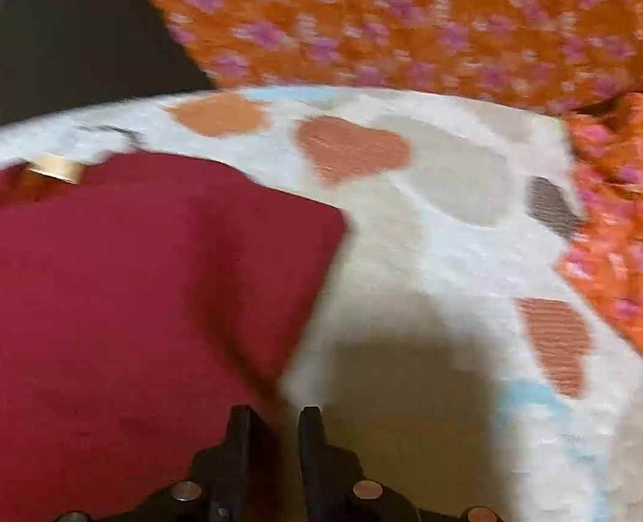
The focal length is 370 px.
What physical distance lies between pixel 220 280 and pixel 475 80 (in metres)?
0.353

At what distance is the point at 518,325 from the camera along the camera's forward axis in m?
0.174

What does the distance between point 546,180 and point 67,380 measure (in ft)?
1.123

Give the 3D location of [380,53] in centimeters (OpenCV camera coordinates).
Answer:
(6.5, -21.0, 33.3)

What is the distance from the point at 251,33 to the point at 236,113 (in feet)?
0.372

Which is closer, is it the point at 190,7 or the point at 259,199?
the point at 259,199

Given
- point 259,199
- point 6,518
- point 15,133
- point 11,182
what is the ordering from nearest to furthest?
1. point 6,518
2. point 259,199
3. point 11,182
4. point 15,133

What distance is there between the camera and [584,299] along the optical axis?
192 millimetres

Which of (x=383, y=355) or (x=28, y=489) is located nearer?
(x=28, y=489)

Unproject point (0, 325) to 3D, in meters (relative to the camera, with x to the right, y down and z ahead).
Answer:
(-0.142, 0.023, 0.119)

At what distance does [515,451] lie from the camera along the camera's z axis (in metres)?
0.135

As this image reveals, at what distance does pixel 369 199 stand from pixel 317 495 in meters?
0.171

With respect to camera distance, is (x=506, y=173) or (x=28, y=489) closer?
(x=28, y=489)

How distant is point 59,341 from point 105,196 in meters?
0.086

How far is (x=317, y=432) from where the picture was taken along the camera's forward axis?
9.5 centimetres

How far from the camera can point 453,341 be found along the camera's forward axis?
164 millimetres

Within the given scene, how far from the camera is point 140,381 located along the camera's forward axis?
0.381 ft

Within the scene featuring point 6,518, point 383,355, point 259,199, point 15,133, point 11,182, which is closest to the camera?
point 6,518

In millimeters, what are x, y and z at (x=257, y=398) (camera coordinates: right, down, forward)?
(-21, 47, 120)

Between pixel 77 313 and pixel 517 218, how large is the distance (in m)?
0.254

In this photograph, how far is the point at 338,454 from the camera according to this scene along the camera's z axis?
85 mm

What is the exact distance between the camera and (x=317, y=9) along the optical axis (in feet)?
0.987

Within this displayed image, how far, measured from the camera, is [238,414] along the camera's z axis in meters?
0.101
